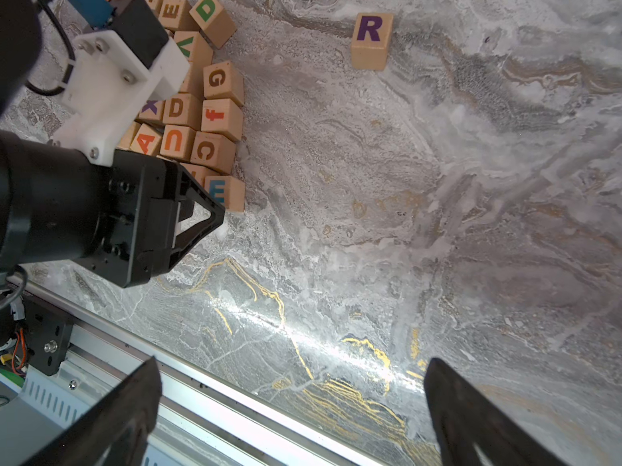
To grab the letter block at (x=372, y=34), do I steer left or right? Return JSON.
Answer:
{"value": "right"}
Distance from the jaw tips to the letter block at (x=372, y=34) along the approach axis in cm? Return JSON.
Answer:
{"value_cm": 20.2}
